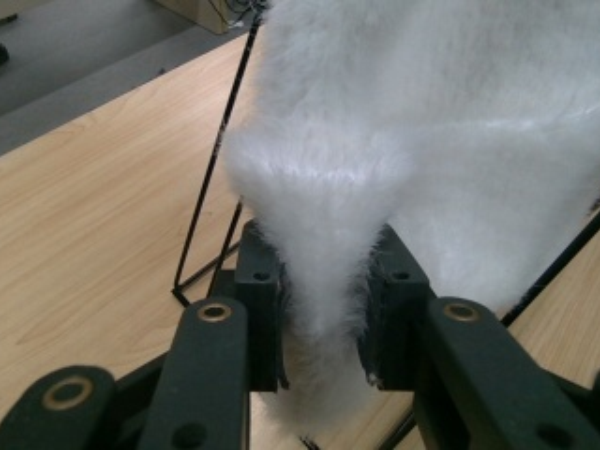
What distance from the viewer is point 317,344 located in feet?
0.307

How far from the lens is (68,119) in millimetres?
1267

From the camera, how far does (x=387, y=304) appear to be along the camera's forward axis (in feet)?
0.251

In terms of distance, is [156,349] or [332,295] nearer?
[332,295]

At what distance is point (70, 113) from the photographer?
1.285 meters

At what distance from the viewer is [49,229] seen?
0.986 feet

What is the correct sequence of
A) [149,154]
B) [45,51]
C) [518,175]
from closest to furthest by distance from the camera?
[518,175], [149,154], [45,51]

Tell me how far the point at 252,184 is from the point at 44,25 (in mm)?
2041

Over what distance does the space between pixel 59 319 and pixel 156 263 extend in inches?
2.85

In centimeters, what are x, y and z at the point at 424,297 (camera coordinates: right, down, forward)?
(2.3, 1.3, 7.7)

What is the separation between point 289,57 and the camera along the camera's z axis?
83 millimetres

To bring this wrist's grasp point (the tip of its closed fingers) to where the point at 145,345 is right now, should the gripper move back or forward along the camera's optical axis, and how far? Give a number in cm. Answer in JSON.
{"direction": "forward", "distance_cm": 13.7}

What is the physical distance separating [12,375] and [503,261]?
0.896 ft

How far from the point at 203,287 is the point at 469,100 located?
0.215 m

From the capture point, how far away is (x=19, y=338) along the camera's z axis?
0.249m

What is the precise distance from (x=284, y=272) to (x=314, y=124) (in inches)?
1.29

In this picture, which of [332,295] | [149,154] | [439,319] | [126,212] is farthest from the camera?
[149,154]

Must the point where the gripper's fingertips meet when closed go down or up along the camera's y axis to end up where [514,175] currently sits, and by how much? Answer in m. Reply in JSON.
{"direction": "up", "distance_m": 0.022}

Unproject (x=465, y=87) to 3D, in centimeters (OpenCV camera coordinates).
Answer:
(4.3, -3.6, 10.8)

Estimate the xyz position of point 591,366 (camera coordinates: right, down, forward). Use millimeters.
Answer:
(175, 86, 257)

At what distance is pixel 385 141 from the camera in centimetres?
9.7

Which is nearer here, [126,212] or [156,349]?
[156,349]

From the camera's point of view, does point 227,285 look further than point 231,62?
No

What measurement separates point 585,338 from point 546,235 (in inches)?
6.81

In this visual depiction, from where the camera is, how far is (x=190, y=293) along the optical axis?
0.898 feet

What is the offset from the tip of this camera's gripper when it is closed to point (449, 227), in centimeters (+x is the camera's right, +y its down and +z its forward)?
(4.2, -0.7, 1.0)

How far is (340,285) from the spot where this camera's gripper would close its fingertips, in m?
0.025
